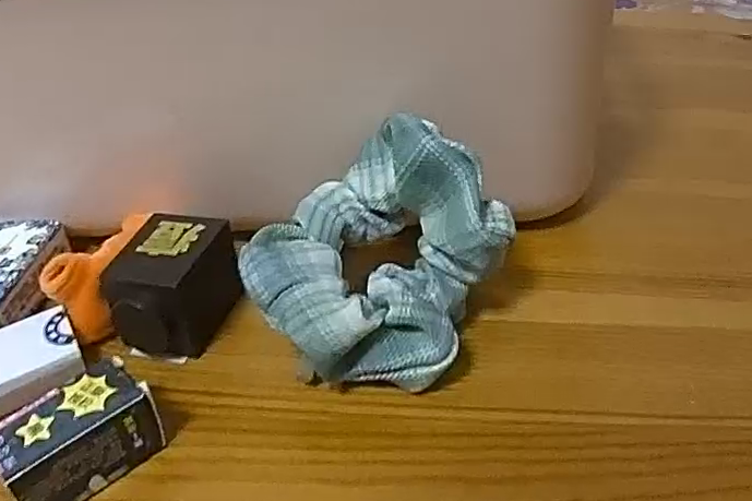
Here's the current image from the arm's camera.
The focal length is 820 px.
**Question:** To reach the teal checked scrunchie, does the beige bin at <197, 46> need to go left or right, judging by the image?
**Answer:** right

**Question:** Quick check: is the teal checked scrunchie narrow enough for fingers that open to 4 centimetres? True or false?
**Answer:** false

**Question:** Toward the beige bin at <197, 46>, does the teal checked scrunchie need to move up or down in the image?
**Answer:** up

